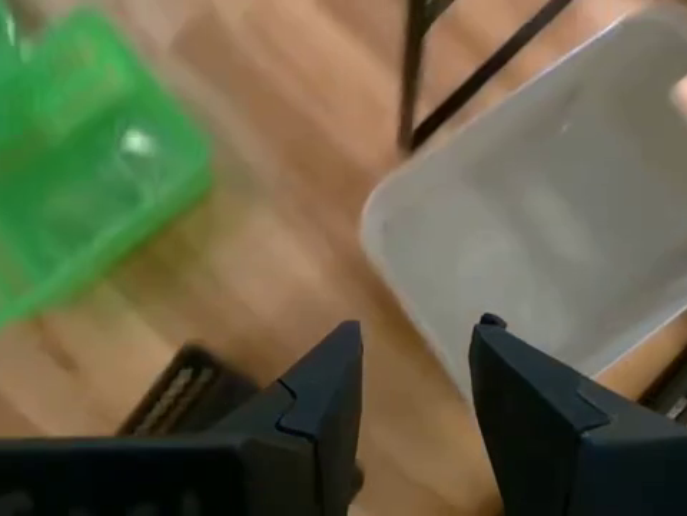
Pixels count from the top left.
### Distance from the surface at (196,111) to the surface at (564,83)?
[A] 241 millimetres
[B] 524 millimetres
A

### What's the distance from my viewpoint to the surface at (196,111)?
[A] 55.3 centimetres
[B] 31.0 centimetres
B

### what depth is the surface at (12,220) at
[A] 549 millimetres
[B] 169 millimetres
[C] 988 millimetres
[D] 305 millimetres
D

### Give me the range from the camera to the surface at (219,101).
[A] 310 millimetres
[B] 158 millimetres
A

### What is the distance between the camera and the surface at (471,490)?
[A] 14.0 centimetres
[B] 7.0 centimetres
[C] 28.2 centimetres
C

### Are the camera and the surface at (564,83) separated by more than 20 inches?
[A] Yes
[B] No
B

